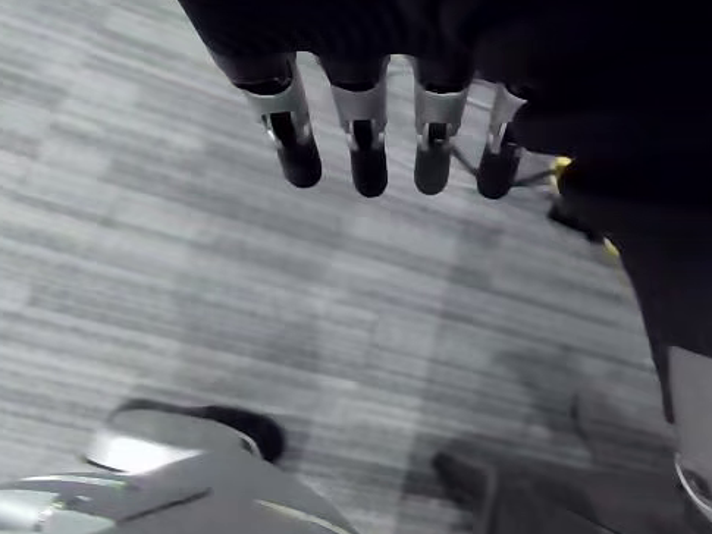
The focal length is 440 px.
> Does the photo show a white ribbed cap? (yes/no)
no
> Estimate how far from the lens the grey striped floor @ x=85, y=204 is. (Unit: centimeters) Number only.
60.2
> Looking at this photo, what's the depth of pixel x=585, y=455? (Unit: centimeters) Number only.
63.3
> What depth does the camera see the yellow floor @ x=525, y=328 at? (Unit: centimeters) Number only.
not visible
